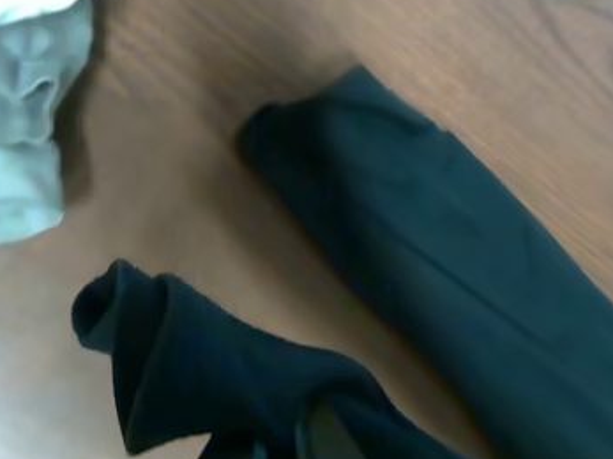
[INFO] the surface at (560, 9) z distance from camera: 0.442 meters.
[INFO] camera depth of the surface at (60, 380): 0.266 meters.
[INFO] Distance (the surface at (560, 9), the surface at (60, 380)): 0.431 meters.
[INFO] the surface at (98, 13) distance from lens: 0.296 meters.
